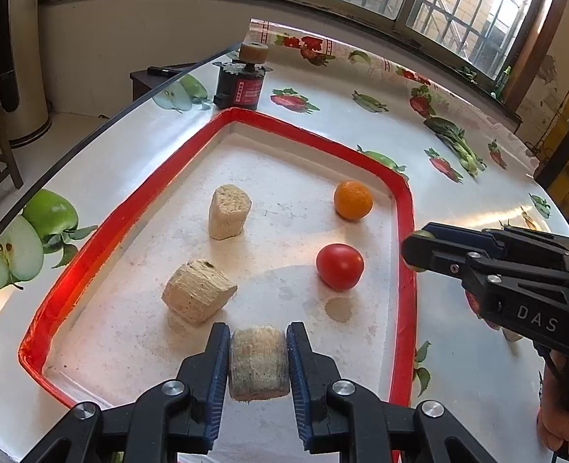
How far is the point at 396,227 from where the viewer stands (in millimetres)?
282

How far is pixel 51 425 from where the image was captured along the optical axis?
9.4 centimetres

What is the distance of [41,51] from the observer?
1127 millimetres

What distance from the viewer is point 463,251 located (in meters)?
0.145

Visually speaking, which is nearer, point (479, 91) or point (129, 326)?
point (129, 326)

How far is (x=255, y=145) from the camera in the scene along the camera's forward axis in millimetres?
308

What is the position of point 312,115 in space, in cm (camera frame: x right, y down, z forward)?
(4.3, -16.9, 40.9)

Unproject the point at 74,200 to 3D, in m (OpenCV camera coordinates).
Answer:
(-0.159, -0.027, 0.185)

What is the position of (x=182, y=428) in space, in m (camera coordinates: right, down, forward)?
(-0.025, 0.050, 0.061)

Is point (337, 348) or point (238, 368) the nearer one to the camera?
point (238, 368)

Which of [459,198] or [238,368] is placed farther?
[459,198]

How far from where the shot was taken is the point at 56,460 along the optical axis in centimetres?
3.8

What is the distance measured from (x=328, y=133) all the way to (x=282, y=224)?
197mm

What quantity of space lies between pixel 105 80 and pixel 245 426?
1876mm

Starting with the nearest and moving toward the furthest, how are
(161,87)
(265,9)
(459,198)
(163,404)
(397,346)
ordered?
(163,404), (397,346), (161,87), (459,198), (265,9)

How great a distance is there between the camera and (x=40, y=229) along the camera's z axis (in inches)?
6.22

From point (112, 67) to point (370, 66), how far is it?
147.1cm

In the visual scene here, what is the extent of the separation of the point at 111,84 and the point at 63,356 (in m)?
1.794

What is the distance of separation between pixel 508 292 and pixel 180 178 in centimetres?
24.3

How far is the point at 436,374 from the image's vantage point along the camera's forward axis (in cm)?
18.8

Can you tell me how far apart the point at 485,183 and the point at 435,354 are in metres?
0.429

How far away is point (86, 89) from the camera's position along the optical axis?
1384 mm

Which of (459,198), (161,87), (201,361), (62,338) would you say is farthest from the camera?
(459,198)
